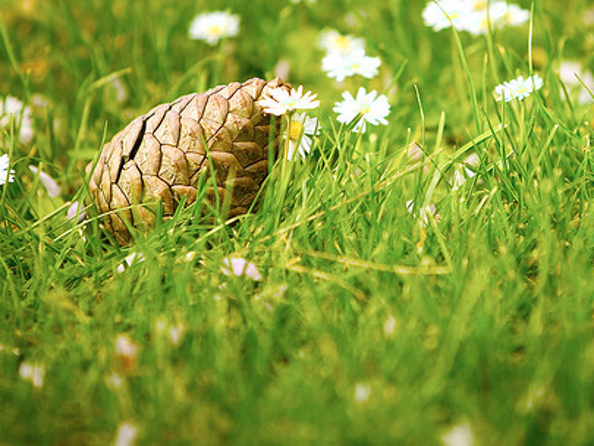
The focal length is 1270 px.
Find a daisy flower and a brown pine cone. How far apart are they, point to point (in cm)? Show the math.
Daisy flower: at (288, 100), depth: about 44.4 cm
Brown pine cone: at (187, 157), depth: about 44.5 cm
Difference across the image: about 4.1 cm
Depth difference = 44.5 - 44.4 = 0.1 cm
Distance = sqrt(difference across the image^2 + depth difference^2) = sqrt(4.1^2 + 0.1^2) = 4.1 cm
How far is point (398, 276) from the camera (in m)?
0.419
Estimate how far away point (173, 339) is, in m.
0.395
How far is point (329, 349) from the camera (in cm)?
38.7
